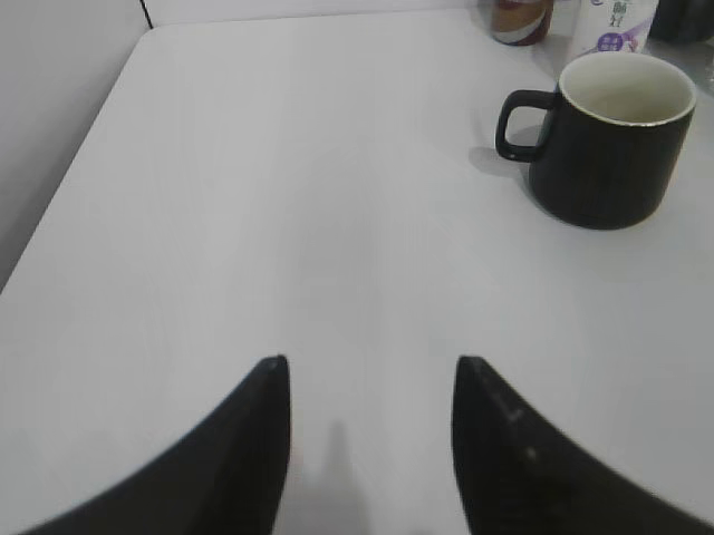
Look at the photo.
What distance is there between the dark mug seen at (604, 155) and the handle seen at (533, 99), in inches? A string stretched from the dark mug seen at (604, 155) to the handle seen at (533, 99) would measure 2.4 inches.
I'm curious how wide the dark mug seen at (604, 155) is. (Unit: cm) The estimated width of the dark mug seen at (604, 155) is 11.2 centimetres.
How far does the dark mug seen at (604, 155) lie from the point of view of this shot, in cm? The dark mug seen at (604, 155) has a depth from the camera of 33.8 centimetres.
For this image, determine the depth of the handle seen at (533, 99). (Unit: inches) The handle seen at (533, 99) has a depth from the camera of 14.4 inches.
